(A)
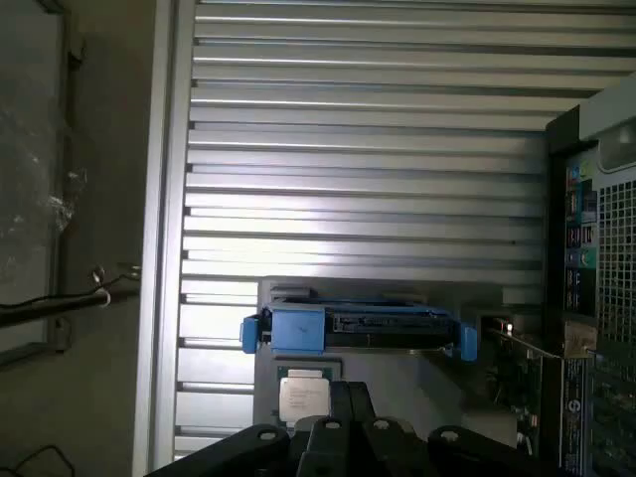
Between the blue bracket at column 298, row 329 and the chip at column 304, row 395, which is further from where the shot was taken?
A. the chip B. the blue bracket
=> A
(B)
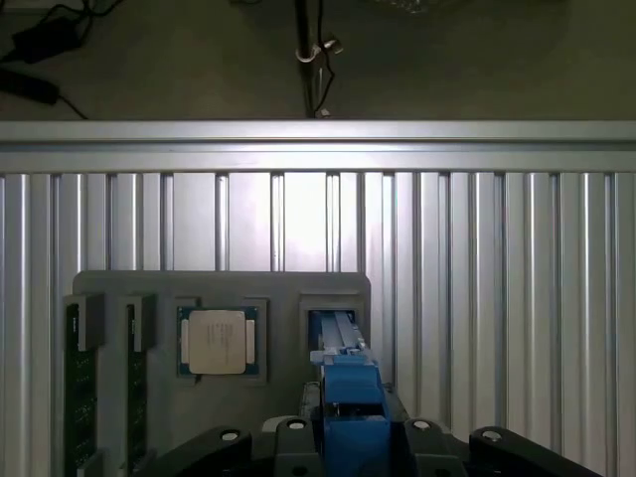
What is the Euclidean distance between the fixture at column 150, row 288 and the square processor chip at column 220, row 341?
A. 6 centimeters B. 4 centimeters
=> A
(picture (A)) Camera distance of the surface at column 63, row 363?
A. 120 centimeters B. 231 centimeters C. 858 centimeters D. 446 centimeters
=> A
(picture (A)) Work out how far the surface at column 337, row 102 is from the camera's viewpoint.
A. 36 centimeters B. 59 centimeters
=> A
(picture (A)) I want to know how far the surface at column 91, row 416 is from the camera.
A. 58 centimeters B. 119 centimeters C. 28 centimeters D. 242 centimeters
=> B
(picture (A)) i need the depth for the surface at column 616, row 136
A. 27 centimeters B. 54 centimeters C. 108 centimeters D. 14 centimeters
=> A
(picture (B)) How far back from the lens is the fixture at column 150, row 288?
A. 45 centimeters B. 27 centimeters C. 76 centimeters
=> B
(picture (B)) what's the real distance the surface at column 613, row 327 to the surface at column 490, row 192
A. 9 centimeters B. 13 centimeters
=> B
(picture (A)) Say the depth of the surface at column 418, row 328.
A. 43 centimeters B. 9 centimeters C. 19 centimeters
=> C
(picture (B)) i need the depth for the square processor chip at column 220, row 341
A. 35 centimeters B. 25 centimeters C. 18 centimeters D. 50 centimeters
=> B
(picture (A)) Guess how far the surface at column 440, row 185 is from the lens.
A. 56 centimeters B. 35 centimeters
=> B
